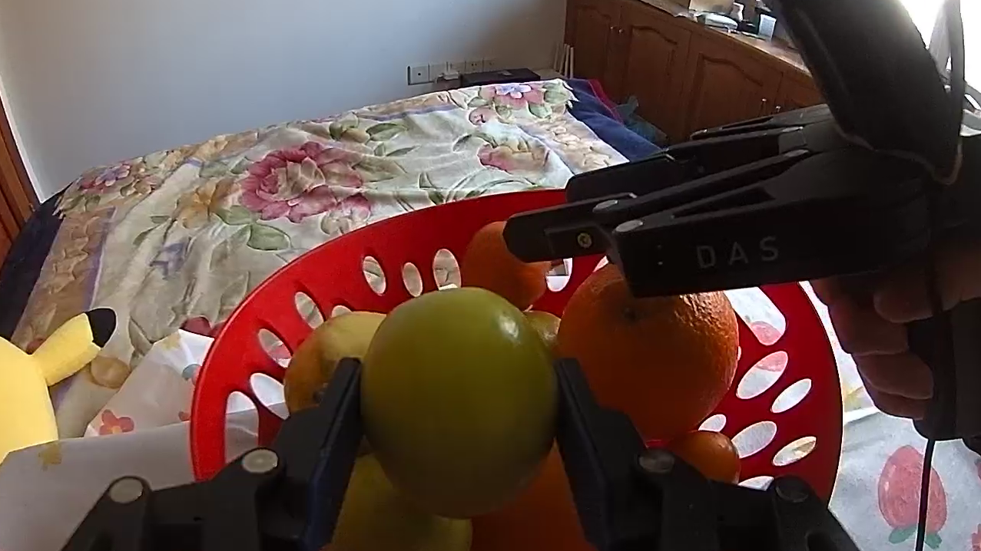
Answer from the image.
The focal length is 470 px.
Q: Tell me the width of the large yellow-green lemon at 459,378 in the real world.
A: About 4.3 centimetres across.
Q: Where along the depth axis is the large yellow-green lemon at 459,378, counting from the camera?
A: 9.3 centimetres or so.
